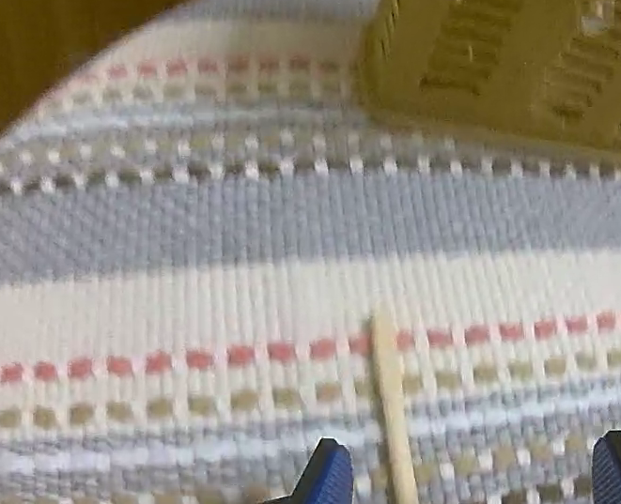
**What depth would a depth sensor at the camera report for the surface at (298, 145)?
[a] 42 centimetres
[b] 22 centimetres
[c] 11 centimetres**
b

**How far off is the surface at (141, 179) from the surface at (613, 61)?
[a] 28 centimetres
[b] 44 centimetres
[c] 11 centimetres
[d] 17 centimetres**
d

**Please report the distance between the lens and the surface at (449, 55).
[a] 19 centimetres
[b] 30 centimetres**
a

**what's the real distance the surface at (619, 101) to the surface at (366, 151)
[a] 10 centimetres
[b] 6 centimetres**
a

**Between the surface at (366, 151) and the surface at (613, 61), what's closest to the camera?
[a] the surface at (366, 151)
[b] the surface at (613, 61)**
b

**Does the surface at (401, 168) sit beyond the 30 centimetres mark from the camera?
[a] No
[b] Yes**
a

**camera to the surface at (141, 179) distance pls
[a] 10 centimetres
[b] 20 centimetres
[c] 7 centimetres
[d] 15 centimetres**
b

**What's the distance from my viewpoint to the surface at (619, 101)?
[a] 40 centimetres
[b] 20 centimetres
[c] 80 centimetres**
b

